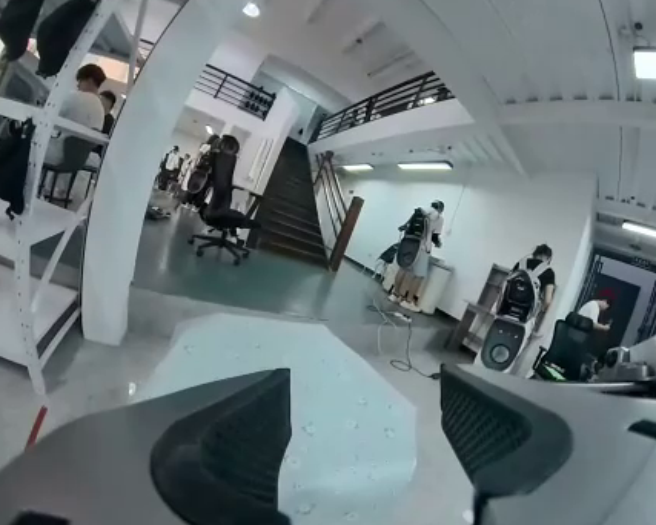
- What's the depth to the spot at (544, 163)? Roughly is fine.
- 220 cm
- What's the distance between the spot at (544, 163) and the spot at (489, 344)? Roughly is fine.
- 269 cm
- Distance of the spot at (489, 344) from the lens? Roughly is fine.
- 160 cm
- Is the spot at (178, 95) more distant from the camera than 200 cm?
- no
